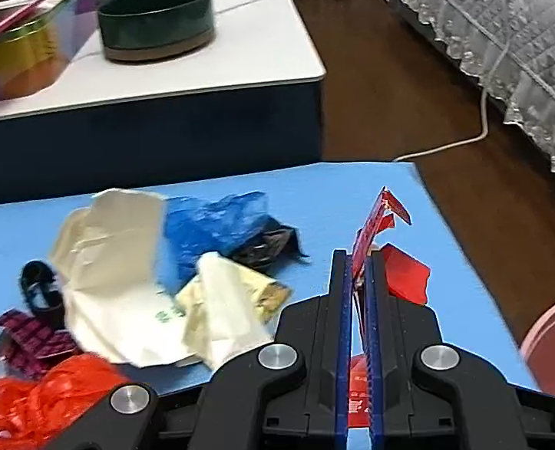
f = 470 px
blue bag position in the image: (x=214, y=222)
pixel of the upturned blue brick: no upturned blue brick in view
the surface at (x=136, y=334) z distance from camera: 0.32 m
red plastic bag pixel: (x=30, y=402)
